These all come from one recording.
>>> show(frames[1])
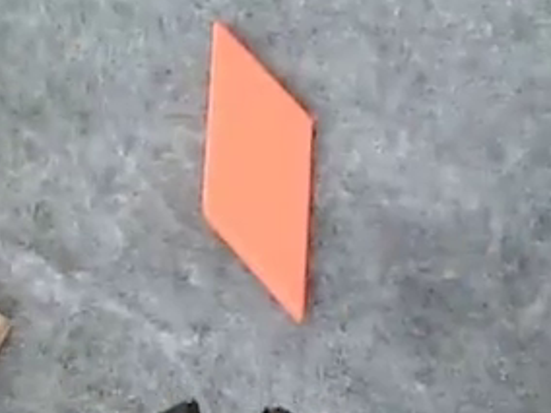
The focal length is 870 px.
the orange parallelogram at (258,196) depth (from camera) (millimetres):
208
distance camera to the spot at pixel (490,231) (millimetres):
213
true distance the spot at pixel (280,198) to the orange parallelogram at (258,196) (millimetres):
5
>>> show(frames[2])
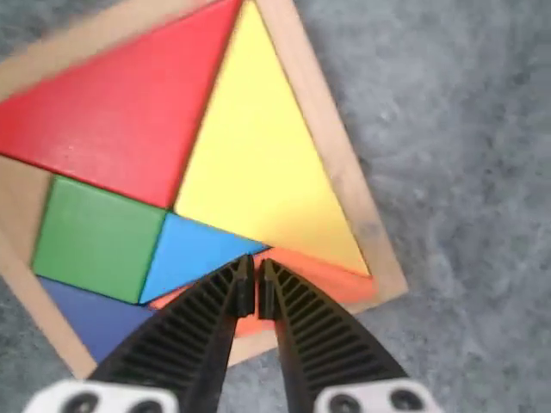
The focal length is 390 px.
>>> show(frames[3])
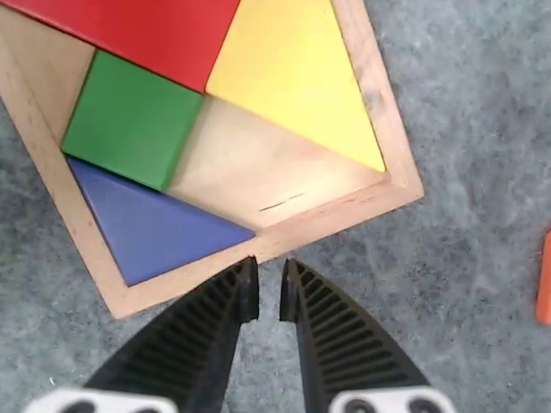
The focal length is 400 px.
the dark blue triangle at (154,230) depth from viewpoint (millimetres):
142
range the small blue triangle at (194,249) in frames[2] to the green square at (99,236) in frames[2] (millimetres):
30
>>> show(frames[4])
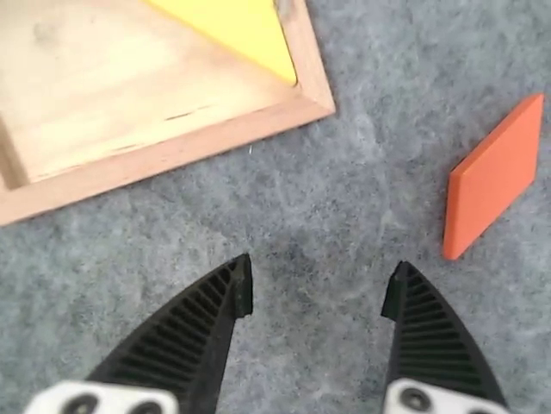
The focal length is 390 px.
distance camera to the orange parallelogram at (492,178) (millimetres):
157
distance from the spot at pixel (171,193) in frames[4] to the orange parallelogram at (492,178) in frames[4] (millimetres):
126
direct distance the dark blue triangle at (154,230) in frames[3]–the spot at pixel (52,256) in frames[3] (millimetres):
42
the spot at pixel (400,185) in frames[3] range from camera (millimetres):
146
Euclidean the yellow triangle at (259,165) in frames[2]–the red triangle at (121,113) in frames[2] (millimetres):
43
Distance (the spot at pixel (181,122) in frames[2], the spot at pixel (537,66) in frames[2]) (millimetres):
113
